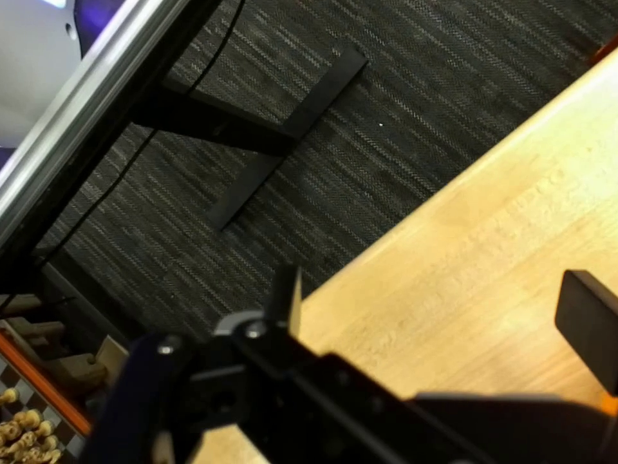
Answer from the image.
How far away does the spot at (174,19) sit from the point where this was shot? Around 38.6 cm.
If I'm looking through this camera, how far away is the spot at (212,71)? Around 132.5 cm.
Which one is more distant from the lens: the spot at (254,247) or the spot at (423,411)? The spot at (254,247).
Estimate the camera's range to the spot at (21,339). Around 114.8 cm.
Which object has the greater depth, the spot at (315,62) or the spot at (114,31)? The spot at (315,62).
